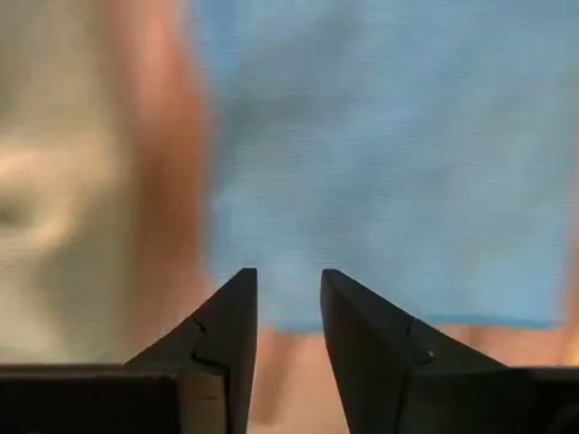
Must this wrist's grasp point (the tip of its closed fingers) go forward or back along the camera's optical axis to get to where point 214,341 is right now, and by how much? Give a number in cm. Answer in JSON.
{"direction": "back", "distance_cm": 4.6}

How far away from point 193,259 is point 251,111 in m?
0.068

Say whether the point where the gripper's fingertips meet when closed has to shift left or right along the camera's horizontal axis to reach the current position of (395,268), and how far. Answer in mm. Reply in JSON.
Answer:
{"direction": "right", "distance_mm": 48}

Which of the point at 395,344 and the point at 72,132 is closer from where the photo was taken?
the point at 395,344

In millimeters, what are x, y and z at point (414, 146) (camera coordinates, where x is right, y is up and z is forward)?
(57, 32, 183)

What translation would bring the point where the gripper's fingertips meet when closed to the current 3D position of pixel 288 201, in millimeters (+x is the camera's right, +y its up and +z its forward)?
(-2, 27, 62)

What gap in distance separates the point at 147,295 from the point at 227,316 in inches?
4.06

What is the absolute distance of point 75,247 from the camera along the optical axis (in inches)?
5.30

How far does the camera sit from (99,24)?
5.73 inches

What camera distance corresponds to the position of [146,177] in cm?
15.7

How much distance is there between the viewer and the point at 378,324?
0.241ft

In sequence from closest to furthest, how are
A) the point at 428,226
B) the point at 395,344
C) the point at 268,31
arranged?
the point at 395,344 < the point at 268,31 < the point at 428,226

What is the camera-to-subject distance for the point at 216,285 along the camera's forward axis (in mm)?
170

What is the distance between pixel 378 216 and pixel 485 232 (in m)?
0.059

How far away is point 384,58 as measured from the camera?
174 mm

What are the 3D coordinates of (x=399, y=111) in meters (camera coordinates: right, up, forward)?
(0.049, 0.047, 0.179)

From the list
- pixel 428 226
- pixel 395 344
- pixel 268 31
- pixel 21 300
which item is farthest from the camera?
pixel 428 226

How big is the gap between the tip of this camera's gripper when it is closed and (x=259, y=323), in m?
0.074

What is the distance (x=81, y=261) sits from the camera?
0.139m

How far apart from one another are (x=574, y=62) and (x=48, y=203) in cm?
24.1

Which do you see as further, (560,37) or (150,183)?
(560,37)

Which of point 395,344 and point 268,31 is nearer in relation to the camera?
point 395,344

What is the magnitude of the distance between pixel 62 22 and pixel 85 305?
0.106m

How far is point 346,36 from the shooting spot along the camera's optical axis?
0.168m

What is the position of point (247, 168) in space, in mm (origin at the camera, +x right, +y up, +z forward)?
(-18, 21, 166)

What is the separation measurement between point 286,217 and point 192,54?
3.06 inches

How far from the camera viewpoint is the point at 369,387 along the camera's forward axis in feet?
0.243
